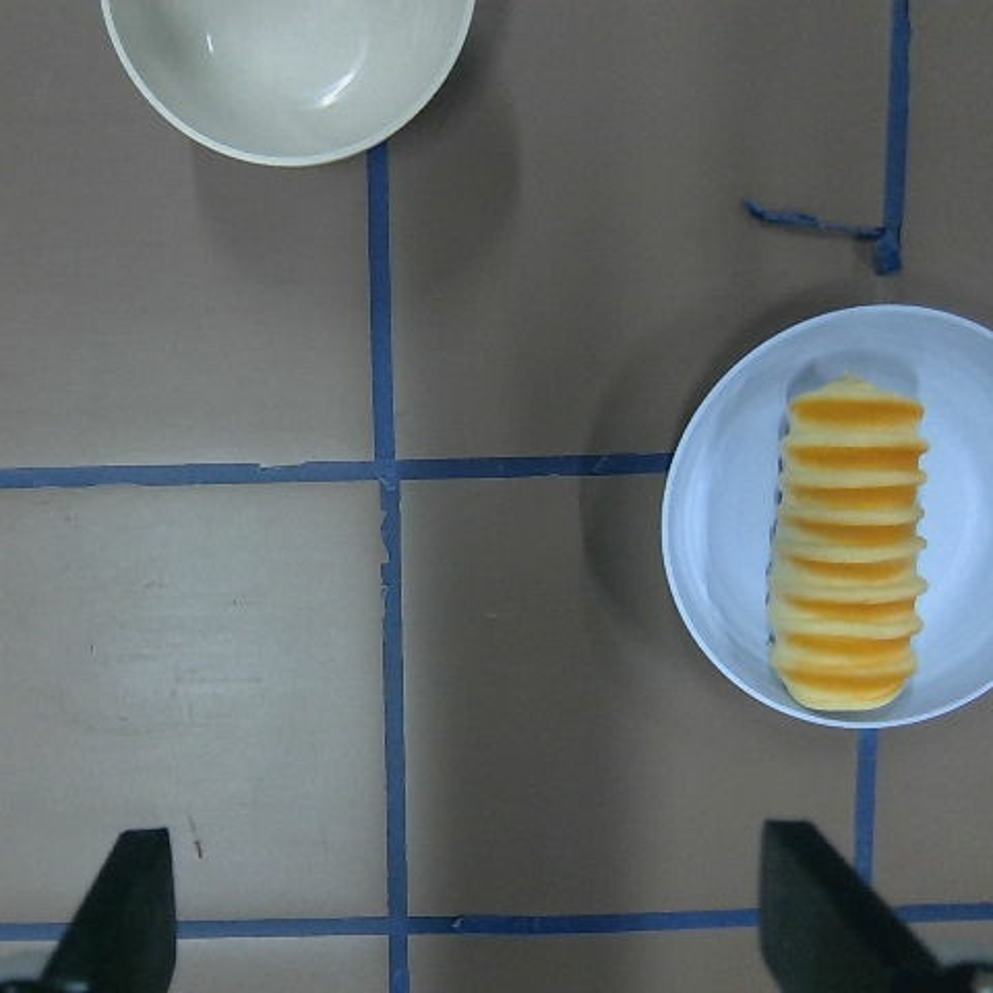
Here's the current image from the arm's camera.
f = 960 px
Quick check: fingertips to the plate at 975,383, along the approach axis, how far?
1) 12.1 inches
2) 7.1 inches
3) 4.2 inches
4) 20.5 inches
1
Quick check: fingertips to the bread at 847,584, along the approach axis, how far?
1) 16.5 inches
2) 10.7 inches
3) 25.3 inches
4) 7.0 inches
2
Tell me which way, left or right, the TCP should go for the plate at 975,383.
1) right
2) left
1
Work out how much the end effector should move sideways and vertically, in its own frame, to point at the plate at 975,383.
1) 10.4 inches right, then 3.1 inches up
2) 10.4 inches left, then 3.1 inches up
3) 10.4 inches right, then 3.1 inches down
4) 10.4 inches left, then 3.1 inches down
1
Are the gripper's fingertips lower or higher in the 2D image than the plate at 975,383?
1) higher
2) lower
2
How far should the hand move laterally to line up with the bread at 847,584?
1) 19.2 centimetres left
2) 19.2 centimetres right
2
